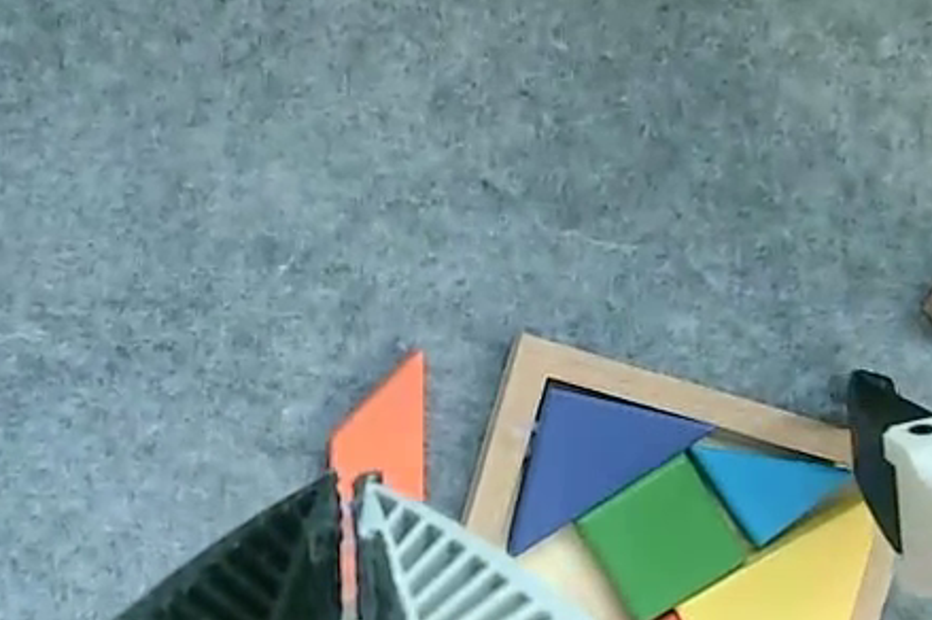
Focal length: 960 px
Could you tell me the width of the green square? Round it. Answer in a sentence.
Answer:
A gripper closing on the green square needs an opening of about 4 cm.
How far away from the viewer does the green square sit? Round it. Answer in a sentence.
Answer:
Seen from the camera, the green square lies at a depth of 26 cm.
